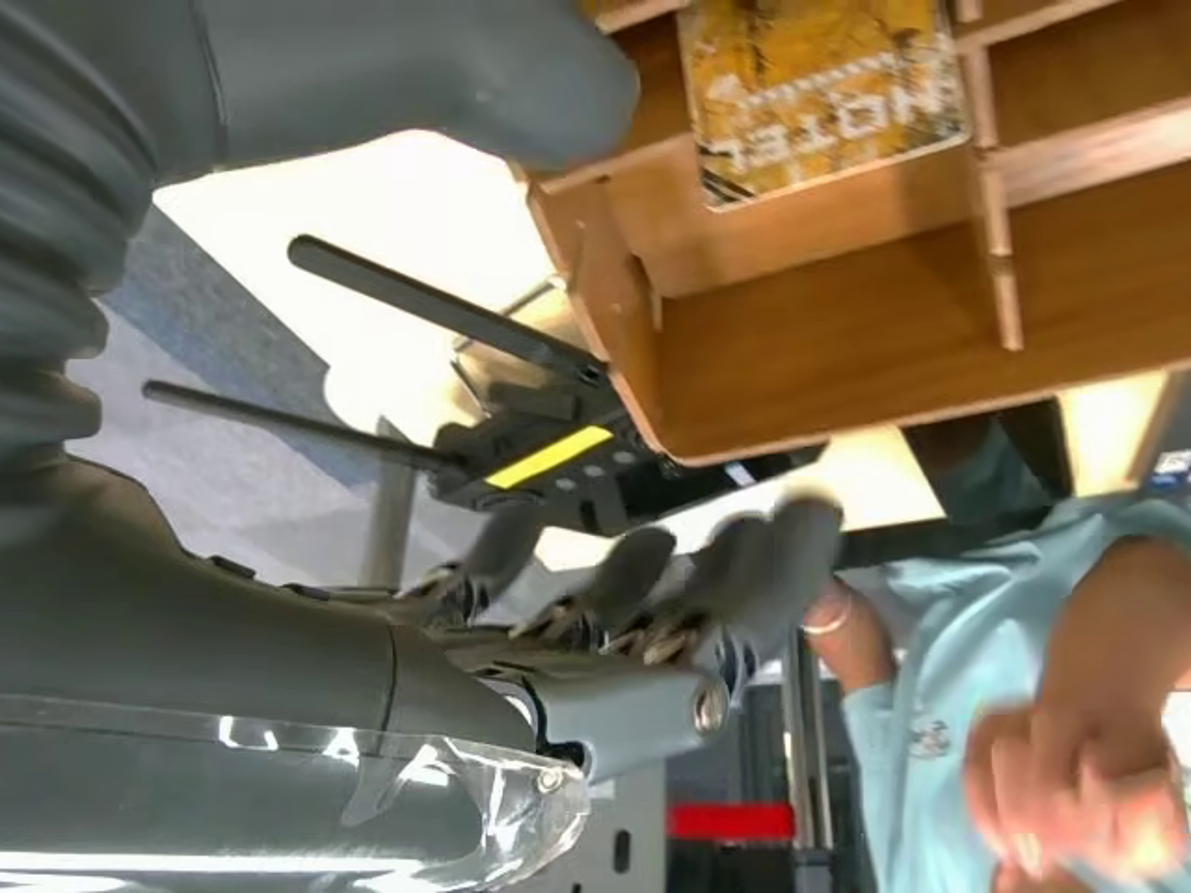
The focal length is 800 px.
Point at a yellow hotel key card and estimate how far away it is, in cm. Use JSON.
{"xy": [808, 84], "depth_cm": 16.5}
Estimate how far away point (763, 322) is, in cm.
24.4
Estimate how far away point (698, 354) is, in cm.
24.7
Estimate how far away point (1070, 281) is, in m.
0.208
